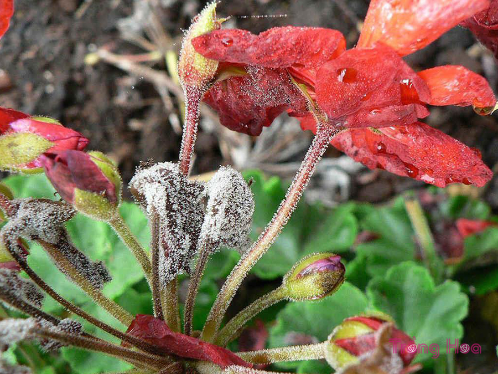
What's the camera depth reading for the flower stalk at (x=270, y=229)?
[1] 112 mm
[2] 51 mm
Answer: [1] 112 mm
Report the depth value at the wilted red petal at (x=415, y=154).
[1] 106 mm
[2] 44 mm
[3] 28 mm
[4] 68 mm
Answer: [1] 106 mm
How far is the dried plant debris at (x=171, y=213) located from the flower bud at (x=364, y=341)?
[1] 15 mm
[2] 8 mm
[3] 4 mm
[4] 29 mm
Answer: [4] 29 mm
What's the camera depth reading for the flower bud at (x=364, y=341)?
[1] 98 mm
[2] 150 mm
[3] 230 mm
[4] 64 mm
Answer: [1] 98 mm
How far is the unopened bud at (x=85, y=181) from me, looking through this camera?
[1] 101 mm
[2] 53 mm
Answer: [1] 101 mm
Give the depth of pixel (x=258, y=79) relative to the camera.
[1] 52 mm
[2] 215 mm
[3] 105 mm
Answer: [3] 105 mm
